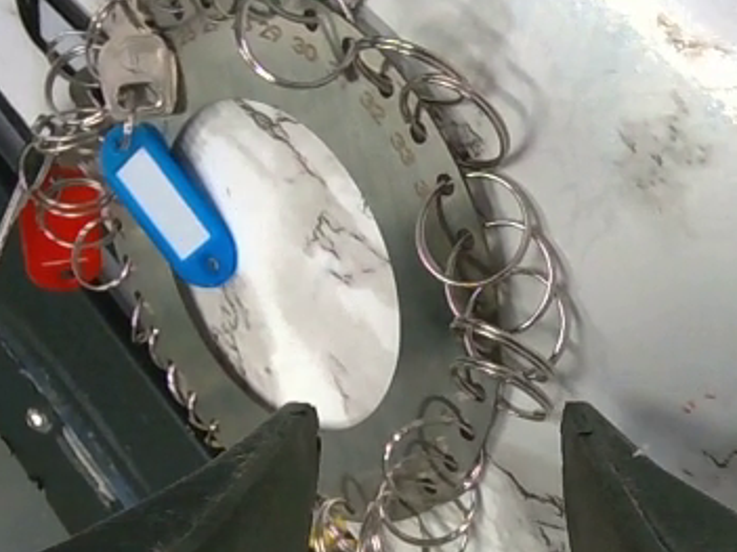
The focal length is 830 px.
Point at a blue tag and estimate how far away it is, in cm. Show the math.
Position in the image: (169, 204)
Opposite edges: (112, 130), (228, 279)
Apparent size = √((228 - 112)² + (279 - 130)²) = 189 px
True size ≈ 5.0 cm
Depth = focal length · true size / apparent size = 830 · 5.0 / 189 = 22.0 cm
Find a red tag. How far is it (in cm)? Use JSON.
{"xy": [53, 244], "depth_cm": 25.1}
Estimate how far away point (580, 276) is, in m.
0.155
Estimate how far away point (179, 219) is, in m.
0.219
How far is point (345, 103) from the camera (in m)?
0.173
